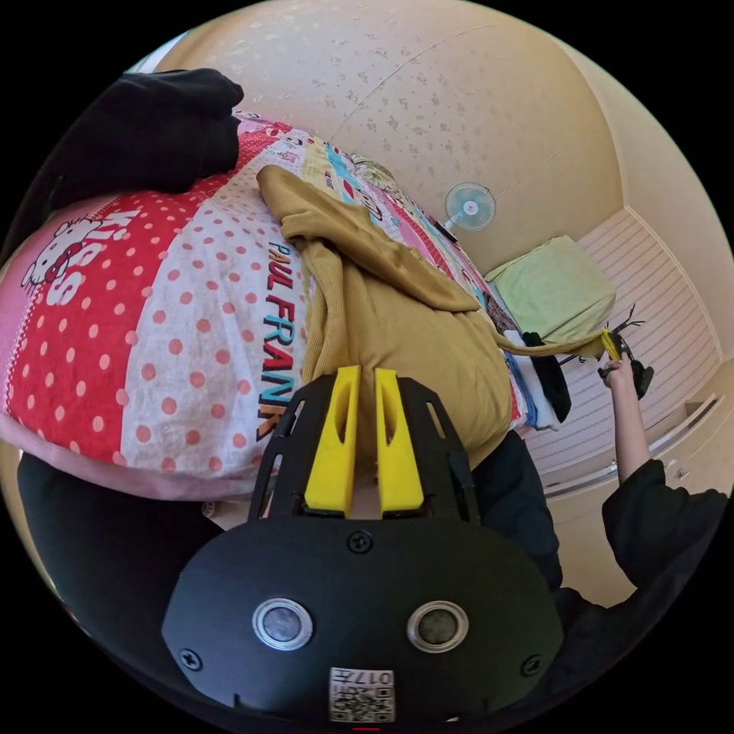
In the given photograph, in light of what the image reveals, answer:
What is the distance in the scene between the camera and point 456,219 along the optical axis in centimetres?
138.1

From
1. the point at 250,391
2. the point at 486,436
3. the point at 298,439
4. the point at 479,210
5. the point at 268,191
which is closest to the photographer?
the point at 298,439

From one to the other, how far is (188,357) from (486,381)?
400 mm

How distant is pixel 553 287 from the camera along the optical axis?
1693mm

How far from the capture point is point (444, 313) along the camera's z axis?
1.190 ft

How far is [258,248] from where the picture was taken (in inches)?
6.53

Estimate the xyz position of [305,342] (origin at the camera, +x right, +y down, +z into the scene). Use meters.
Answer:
(-0.051, -0.026, 0.166)

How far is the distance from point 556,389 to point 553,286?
1.985 m

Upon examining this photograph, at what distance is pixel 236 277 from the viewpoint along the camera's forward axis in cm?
14.0

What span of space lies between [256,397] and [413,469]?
107 mm

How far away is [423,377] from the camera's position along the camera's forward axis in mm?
238

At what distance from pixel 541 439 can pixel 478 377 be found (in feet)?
9.540

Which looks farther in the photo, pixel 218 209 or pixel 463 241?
pixel 463 241

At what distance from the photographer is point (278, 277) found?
169 mm

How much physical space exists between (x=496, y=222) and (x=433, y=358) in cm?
226.1

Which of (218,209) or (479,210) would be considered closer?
(218,209)

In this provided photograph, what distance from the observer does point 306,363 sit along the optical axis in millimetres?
159

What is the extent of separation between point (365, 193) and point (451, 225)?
4.016ft

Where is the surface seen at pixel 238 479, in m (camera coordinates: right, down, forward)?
(-0.094, 0.075, 0.127)

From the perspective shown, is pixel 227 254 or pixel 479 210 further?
pixel 479 210

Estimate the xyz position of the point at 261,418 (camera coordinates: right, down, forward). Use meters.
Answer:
(-0.069, 0.028, 0.128)

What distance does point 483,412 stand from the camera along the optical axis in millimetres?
330

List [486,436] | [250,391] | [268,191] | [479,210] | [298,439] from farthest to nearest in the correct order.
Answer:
[479,210] > [486,436] > [268,191] > [250,391] > [298,439]
